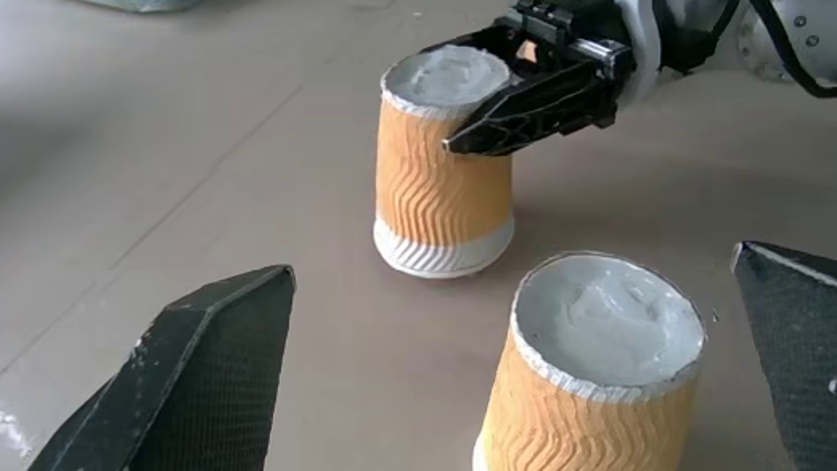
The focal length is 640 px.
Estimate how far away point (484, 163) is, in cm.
27.2
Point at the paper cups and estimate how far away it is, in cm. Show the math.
Position in the image: (444, 180)
Edge pixels: (443, 47), (443, 278)
Apparent size = 278 - 47 = 231 px
Physical size: about 10.4 cm
Distance from the camera = focal length * physical size / apparent size = 640 * 10.4 / 231 = 28.8 cm
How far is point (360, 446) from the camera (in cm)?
24.0
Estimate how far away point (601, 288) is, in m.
0.187
